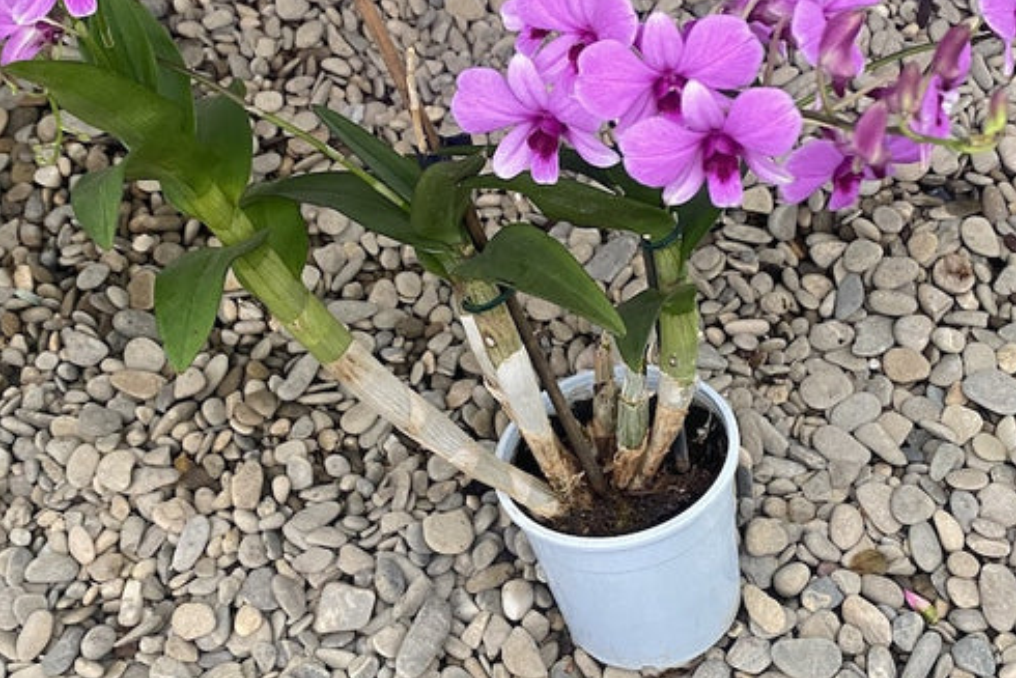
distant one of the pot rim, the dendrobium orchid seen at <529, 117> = pot rim
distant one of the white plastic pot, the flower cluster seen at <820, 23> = white plastic pot
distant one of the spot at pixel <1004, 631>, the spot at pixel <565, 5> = spot at pixel <1004, 631>
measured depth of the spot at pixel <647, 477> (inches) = 45.4
